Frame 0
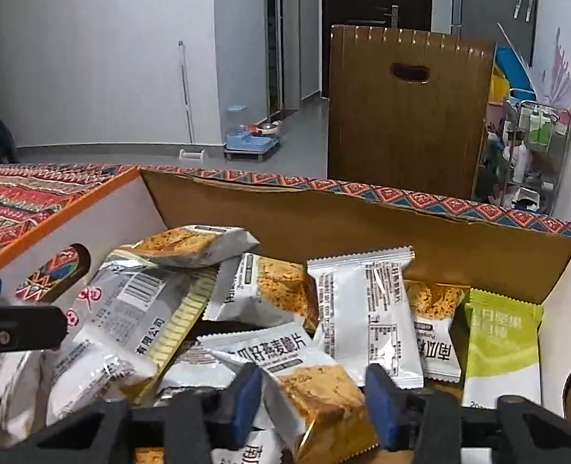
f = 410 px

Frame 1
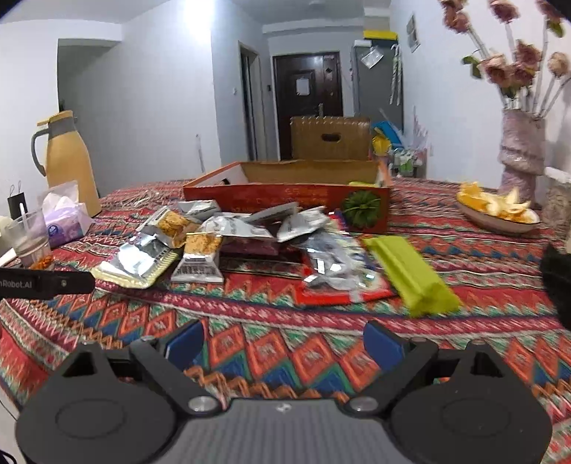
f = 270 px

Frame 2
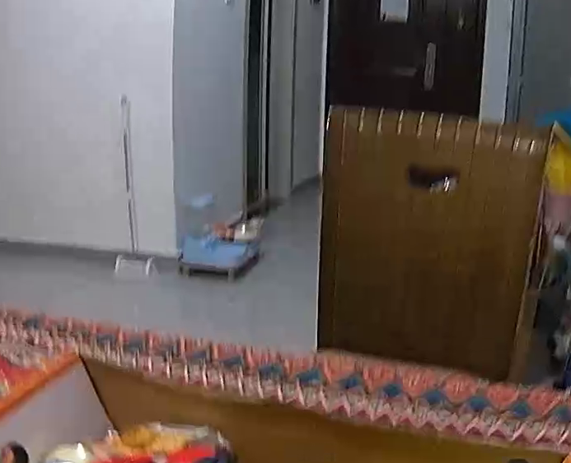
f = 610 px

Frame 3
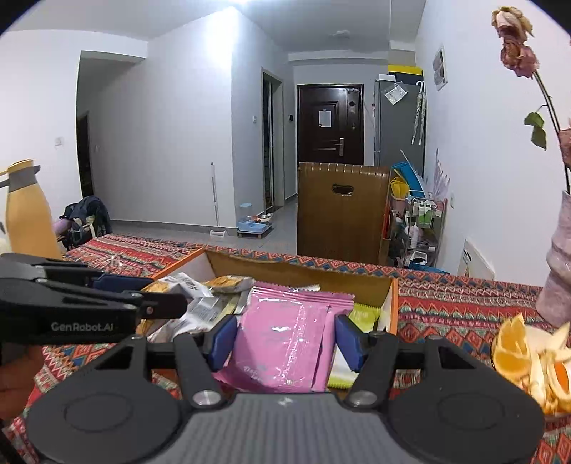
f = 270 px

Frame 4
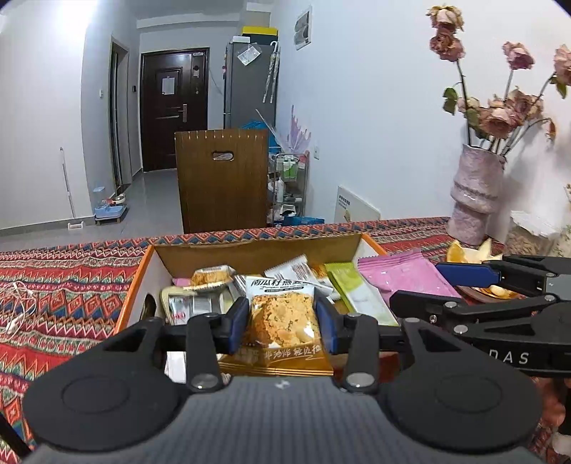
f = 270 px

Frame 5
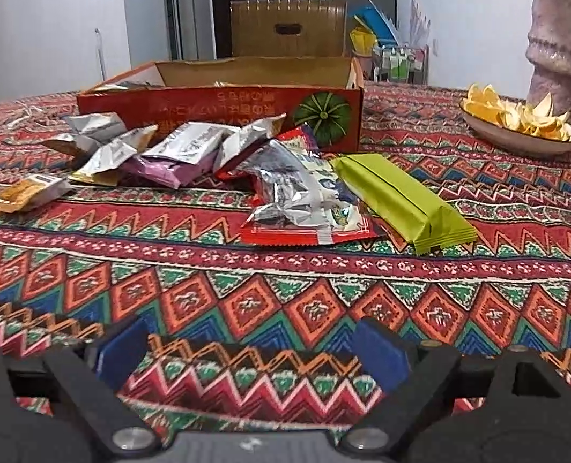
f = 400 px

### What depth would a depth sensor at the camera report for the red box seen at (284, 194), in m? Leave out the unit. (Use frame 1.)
0.38

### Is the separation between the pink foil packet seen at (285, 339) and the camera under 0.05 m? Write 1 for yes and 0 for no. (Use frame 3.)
0

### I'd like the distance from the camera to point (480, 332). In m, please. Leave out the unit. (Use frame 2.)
1.02

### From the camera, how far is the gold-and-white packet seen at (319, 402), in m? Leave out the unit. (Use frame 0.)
0.15

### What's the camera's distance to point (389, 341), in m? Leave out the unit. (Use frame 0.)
0.19

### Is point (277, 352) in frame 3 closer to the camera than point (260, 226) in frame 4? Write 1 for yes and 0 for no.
1

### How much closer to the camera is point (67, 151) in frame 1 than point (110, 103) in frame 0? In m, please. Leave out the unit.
2.33

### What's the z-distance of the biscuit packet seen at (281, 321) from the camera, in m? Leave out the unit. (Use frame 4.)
0.13

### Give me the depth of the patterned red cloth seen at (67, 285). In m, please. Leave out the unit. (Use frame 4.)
0.33

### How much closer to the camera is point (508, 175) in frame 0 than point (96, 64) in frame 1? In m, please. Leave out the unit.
0.99

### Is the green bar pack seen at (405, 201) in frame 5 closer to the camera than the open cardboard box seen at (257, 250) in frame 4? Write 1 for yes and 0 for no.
1

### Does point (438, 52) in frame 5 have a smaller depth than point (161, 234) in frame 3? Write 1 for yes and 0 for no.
1

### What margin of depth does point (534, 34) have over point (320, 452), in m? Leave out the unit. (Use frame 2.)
2.18

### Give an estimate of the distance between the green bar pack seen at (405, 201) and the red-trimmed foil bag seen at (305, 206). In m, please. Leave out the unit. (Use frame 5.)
0.07

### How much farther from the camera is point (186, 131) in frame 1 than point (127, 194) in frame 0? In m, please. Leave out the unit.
2.50

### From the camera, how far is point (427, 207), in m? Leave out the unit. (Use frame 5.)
0.26

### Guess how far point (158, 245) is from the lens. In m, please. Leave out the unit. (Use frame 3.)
0.66

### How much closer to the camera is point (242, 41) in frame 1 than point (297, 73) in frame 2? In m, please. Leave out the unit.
1.09

